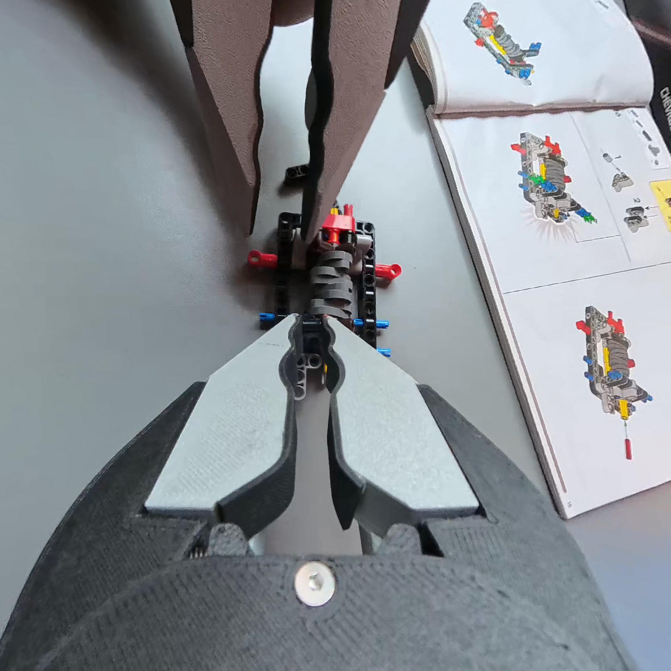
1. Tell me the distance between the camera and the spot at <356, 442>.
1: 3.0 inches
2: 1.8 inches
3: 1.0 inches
1
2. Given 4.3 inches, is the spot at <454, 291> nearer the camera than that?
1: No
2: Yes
1
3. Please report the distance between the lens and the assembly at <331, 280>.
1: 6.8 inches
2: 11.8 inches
1
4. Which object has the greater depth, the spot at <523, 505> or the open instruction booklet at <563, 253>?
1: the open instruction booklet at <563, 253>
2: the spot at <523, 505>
1
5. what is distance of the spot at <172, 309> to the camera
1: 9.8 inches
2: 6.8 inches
2
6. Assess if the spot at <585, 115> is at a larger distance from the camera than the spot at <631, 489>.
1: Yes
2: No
1
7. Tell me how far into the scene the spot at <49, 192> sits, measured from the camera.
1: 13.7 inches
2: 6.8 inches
2
